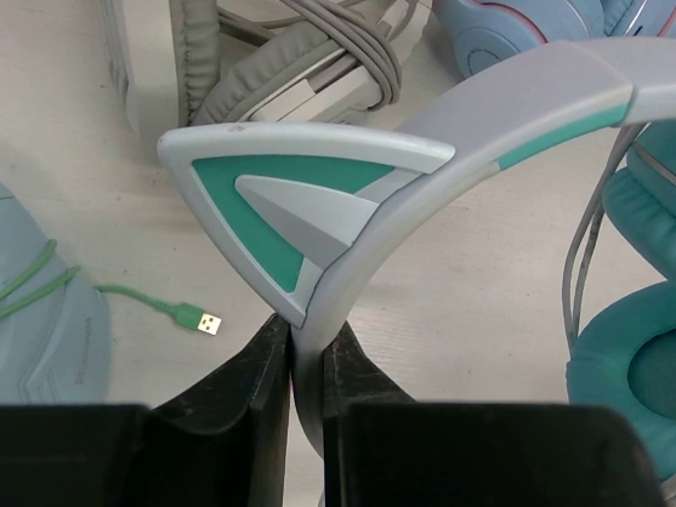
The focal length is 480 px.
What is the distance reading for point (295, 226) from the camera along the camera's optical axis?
0.329ft

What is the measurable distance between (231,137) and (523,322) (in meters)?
0.322

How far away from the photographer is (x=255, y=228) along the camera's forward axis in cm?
10.1

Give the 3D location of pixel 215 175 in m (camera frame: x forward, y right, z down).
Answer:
(0.095, -0.024, -0.016)

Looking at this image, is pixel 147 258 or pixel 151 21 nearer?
pixel 151 21

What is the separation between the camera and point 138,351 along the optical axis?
31.2cm

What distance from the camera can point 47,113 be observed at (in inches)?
11.44

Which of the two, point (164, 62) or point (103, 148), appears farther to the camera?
point (103, 148)

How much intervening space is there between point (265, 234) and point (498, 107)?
52 millimetres

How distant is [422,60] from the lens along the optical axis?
1.080 ft

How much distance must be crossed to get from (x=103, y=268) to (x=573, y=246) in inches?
10.72

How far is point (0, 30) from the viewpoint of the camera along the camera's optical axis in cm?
28.2

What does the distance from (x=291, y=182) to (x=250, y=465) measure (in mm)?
53

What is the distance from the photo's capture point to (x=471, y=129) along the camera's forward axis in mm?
90

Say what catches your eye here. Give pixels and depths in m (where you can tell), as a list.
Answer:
- white headband [532,109]: 0.086 m
- teal cup [665,383]: 0.157 m
- teal cat ear [279,203]: 0.097 m
- green USB cable [206,324]

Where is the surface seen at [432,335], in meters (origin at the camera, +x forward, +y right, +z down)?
(0.348, 0.069, 0.060)

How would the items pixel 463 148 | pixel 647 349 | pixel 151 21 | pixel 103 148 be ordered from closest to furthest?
1. pixel 463 148
2. pixel 647 349
3. pixel 151 21
4. pixel 103 148

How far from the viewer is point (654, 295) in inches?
6.66
